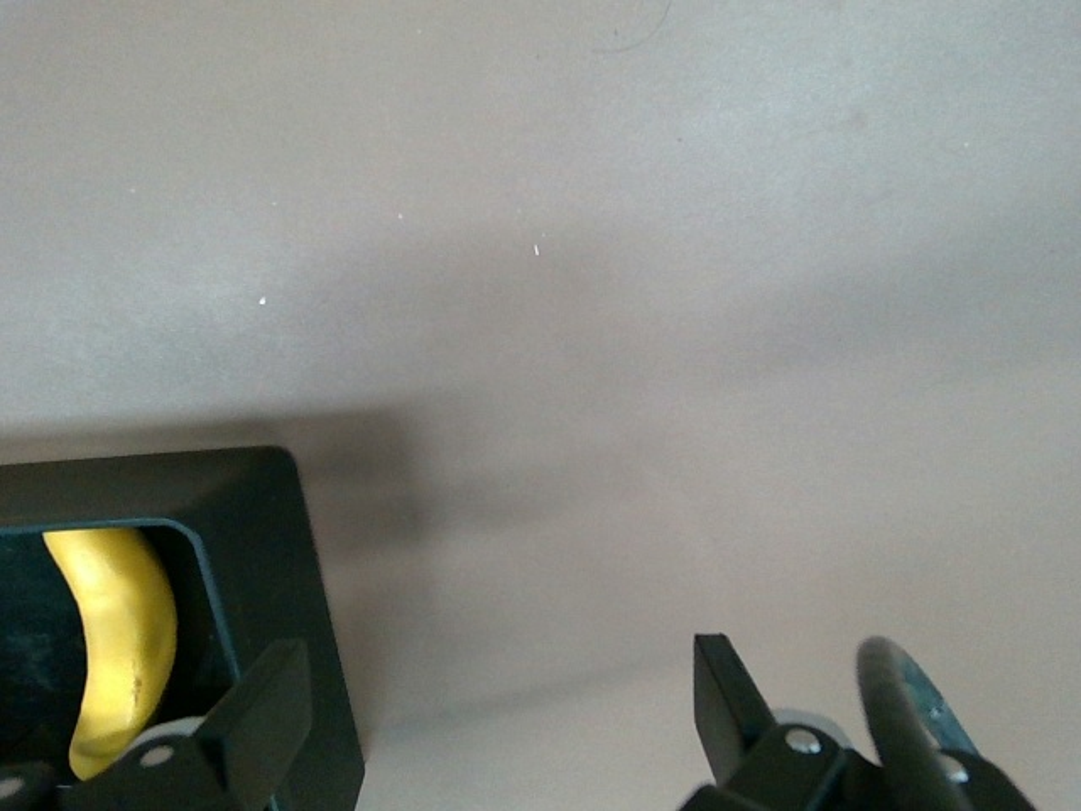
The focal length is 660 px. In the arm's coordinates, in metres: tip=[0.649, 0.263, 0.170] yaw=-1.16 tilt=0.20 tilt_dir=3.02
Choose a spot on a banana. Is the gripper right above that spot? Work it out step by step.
Banana: pixel (110, 566)
Spot straight below the gripper: (554, 429)
Offset right in the image: about -0.217 m
Offset up in the image: about -0.060 m
Image right, in the arm's axes = (cos(yaw), sin(yaw)) = (cos(-1.16), sin(-1.16)) = (0.399, -0.917)
Image up, in the arm's axes = (-sin(yaw), cos(yaw)) = (0.917, 0.399)
Move = offset right * image right + offset up * image up = -0.217 * (0.399, -0.917) + (-0.060) * (0.917, 0.399) = (-0.142, 0.175) m
Goal = tip + move = (0.649, 0.263) + (-0.142, 0.175) = (0.507, 0.438) m
Length of the move = sqrt((-0.142)^2 + 0.175^2) = 0.225 m
Lined up (within 0.02 m)? 0.225 >= 0.02, so no
